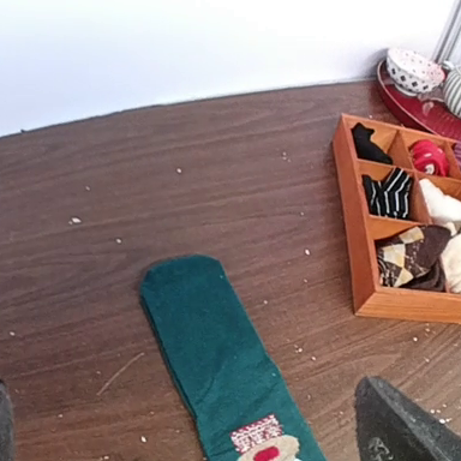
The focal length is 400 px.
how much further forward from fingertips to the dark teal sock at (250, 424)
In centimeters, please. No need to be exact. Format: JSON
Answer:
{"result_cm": 12}
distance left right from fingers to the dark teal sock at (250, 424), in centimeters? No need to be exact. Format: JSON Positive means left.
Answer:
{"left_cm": -5}
